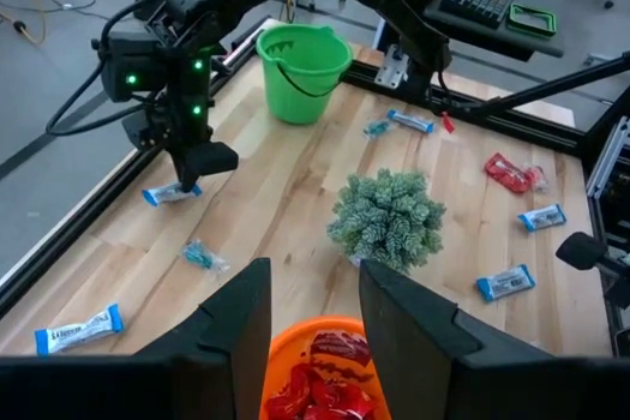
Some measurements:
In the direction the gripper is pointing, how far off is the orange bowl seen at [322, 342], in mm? 208 mm or so.
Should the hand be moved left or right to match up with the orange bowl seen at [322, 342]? Should be right.
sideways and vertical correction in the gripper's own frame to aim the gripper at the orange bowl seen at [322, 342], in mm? The sideways and vertical offset from the gripper's axis to the orange bowl seen at [322, 342] is 28 mm to the right and 193 mm down.
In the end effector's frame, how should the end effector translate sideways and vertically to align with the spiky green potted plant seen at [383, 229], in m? The in-plane displacement from the gripper axis to the spiky green potted plant seen at [383, 229] amounts to 0.108 m to the right and 0.126 m down.
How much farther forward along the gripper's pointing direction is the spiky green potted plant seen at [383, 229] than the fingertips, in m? About 0.326 m, forward only.
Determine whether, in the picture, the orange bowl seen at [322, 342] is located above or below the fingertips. In the picture, the orange bowl seen at [322, 342] is below the fingertips.
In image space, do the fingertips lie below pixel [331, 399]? No.
